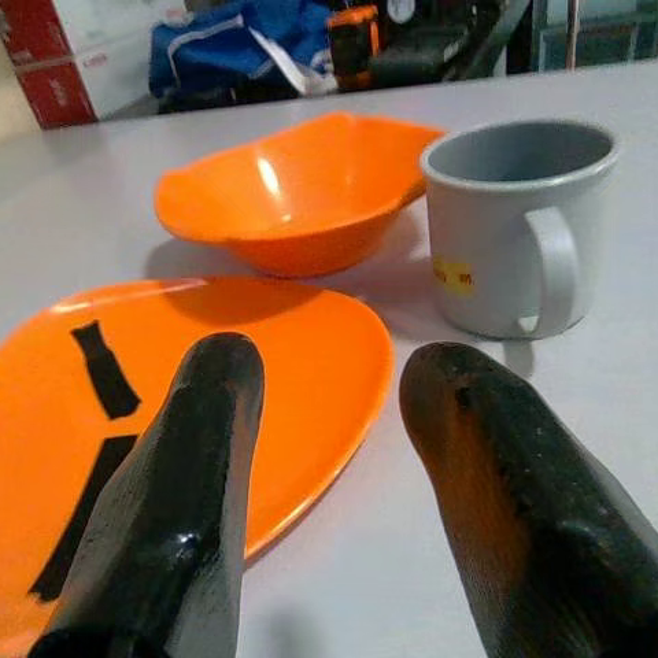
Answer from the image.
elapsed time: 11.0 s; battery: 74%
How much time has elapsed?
11.0 s
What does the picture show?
Two dark gripper fingers reach over a pale table with an orange plate, an orange bowl and a grey mug, with assorted items behind them.
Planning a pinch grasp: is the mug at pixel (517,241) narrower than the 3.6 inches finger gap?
yes
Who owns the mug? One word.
Unknown
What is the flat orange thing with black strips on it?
It is a plate.
